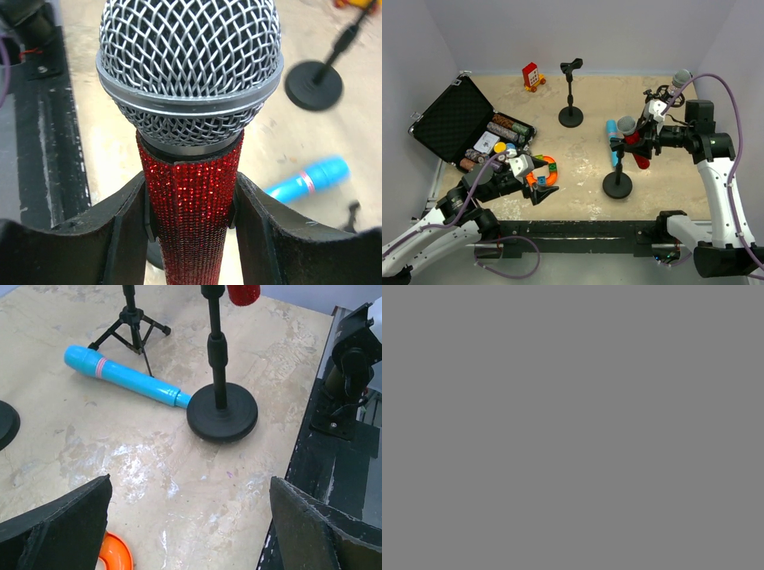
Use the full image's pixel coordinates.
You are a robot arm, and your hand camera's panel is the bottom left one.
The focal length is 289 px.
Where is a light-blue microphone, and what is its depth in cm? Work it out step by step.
Location: (122, 376)
Edge pixels: (64, 352), (189, 402)
Apparent span = √((189 - 64)² + (402 - 352)²) = 135 px
True span ≈ 23.3 cm
Depth = focal length · true span / apparent span = 289 · 23.3 / 135 = 49.9 cm
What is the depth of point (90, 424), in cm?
46.0
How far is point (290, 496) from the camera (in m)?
0.11
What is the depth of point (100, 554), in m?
0.34
